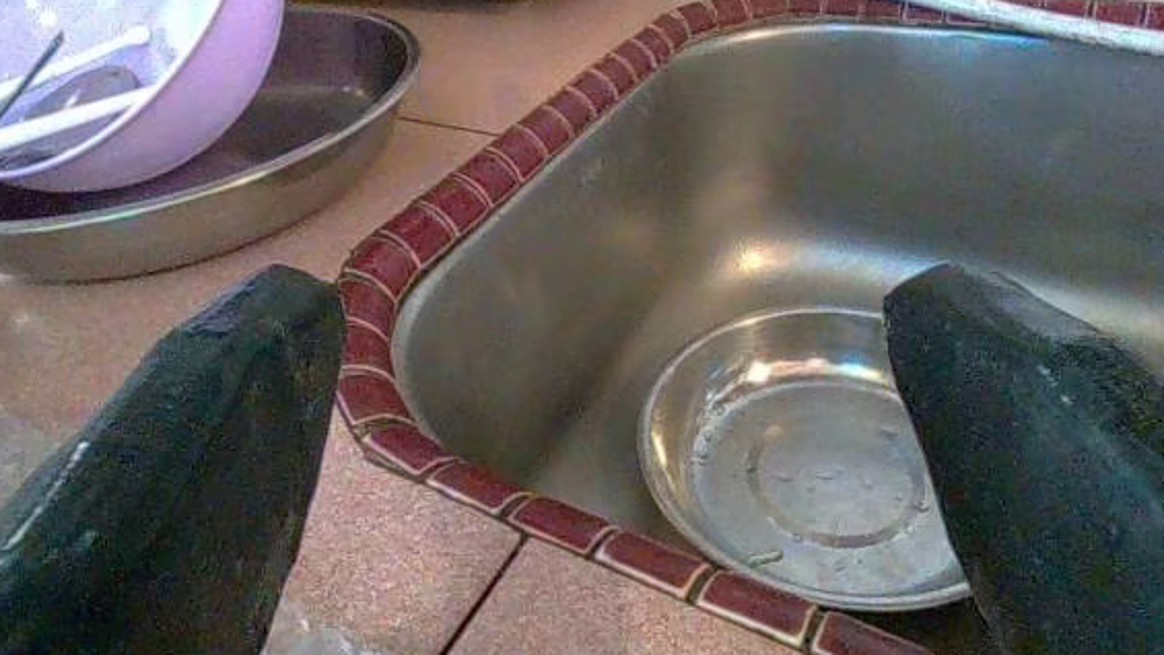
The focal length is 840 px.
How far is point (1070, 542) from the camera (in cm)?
6.7
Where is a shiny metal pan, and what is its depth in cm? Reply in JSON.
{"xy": [202, 161], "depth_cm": 29.5}
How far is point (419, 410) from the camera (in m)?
0.204
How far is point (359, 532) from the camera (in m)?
0.159
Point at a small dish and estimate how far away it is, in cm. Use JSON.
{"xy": [800, 470], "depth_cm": 34.5}
